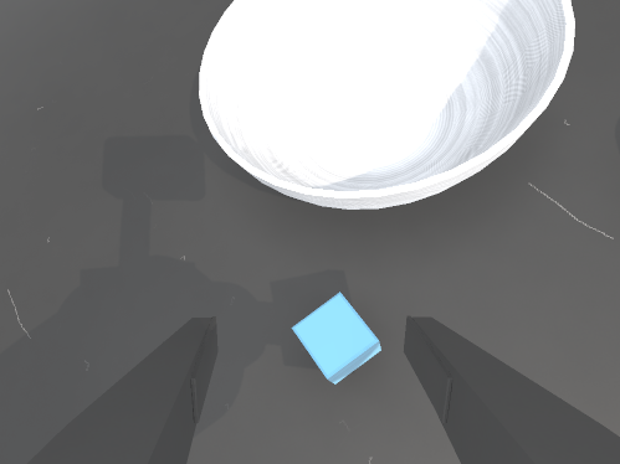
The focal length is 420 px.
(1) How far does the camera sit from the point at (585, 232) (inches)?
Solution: 7.8 in.
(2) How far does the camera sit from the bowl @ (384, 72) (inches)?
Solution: 10.1 in.
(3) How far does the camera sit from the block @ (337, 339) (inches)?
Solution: 6.8 in.
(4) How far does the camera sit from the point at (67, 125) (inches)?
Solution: 11.8 in.
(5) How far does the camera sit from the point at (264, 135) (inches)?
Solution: 9.2 in.
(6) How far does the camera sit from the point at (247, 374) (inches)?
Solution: 7.8 in.
